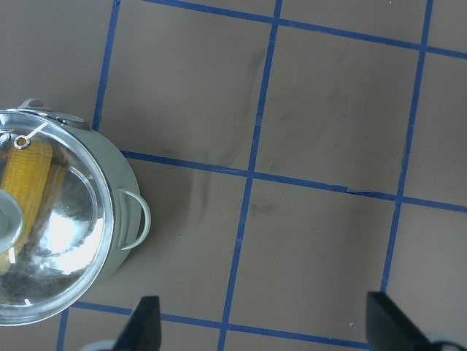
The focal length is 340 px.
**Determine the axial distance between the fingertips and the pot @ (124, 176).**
roughly 28.4 centimeters

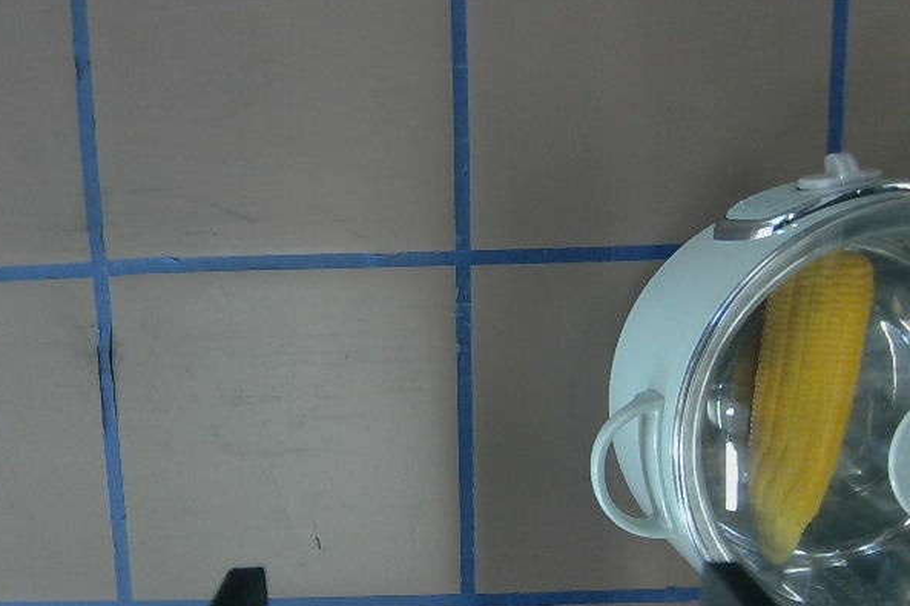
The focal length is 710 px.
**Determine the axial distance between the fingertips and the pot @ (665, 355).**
roughly 21.1 centimeters

